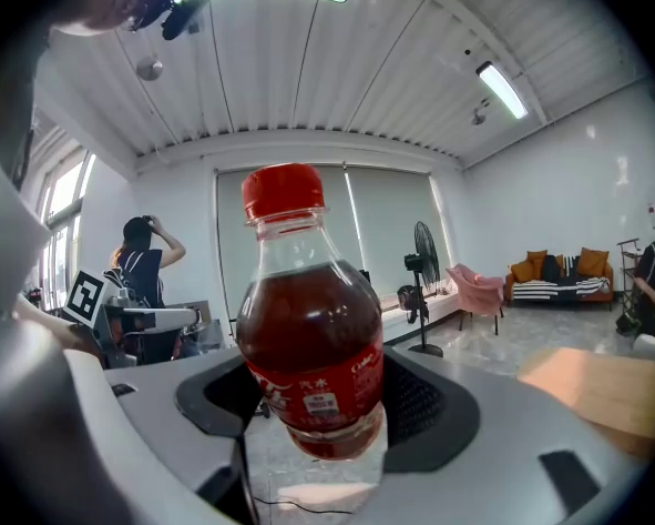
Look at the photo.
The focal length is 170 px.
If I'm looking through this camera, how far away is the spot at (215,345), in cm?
126
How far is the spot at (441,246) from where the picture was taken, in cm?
259
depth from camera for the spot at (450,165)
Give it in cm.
263
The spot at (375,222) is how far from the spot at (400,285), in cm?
98
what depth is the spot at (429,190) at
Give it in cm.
270
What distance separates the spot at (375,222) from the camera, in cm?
231
